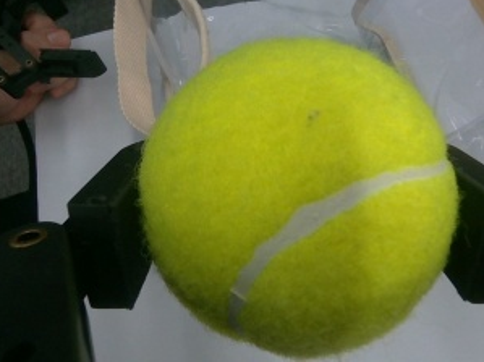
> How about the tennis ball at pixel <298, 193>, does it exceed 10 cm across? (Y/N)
N
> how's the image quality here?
a bit soft and grainy
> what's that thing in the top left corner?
it's a hand next to a black mechanical-looking part.
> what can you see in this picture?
a yellow-green tennis ball between black gripper jaws, with a white surface, a pale strap and some clear plastic behind it, and a hand near a black part off to the side.
